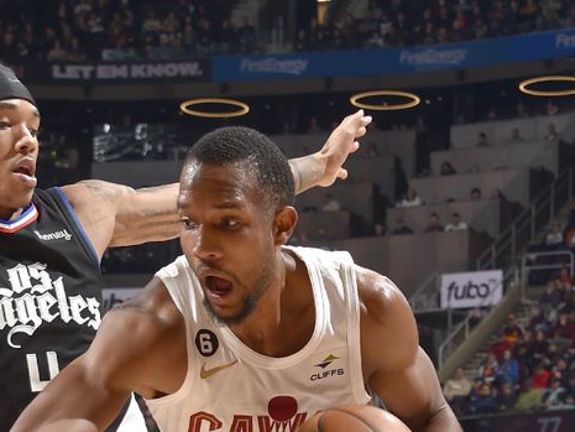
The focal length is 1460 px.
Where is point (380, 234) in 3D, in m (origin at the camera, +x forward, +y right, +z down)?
(25.77, 1.62, 0.33)

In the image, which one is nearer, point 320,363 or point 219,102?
point 320,363

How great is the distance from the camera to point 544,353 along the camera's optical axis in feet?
68.9

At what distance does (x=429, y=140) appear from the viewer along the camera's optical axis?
92.6 feet

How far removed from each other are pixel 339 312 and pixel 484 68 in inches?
930

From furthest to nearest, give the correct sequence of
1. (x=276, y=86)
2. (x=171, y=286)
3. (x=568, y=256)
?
(x=276, y=86)
(x=568, y=256)
(x=171, y=286)

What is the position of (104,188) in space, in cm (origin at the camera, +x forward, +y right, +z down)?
(523, -66, -10)

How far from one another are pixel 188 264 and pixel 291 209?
0.34m

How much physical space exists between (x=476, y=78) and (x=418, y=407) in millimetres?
23790

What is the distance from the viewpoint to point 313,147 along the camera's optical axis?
28.3 meters

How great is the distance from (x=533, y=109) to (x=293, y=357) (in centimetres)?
2428

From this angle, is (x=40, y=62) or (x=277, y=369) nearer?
(x=277, y=369)

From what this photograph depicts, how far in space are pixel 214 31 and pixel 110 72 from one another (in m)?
2.31

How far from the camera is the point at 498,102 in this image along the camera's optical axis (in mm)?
28093

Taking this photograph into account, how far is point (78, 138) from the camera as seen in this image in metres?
29.5

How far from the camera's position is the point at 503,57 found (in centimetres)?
2639

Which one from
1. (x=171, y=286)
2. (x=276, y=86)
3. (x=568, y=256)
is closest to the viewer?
(x=171, y=286)

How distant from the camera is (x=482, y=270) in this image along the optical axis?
24.7 m

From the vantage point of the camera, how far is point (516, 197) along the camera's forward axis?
2572cm

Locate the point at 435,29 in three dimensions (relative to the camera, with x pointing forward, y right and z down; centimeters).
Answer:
(2725, 273, -344)

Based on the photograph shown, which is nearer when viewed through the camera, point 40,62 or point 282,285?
point 282,285

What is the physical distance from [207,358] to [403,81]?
79.6 feet

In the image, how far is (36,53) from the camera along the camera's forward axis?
2807 centimetres
